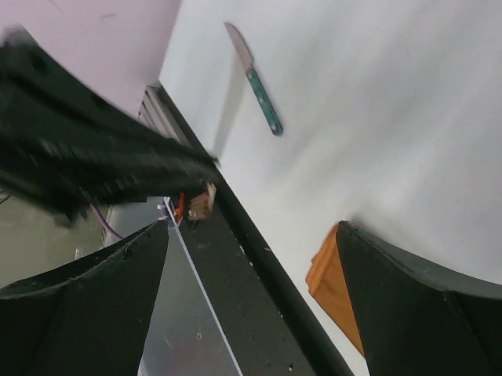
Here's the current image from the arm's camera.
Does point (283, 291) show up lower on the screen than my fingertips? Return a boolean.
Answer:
true
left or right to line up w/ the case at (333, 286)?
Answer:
right
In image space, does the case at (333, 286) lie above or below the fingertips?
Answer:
below
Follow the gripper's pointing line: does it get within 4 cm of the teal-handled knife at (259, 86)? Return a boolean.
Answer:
false
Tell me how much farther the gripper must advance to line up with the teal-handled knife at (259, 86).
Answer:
0.279 m
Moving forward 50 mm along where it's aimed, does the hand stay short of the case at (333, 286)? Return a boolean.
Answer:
false
